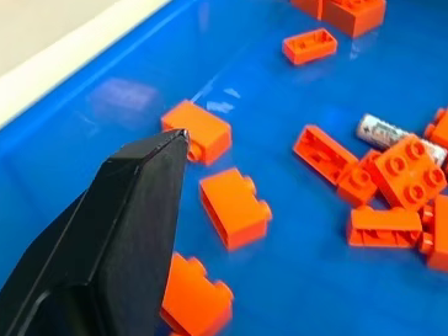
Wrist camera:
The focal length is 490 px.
Prompt: What's the depth of the battery at [384, 131] in this frame?
Response: 244 mm

Prompt: How far away from the viewer does the spot at pixel [159, 85] sit?
Response: 245 mm

Prompt: What is the depth value of the spot at pixel [65, 91]?
Response: 200 mm

Prompt: Estimate the distance from the camera to the spot at pixel [277, 190].
Response: 236 mm

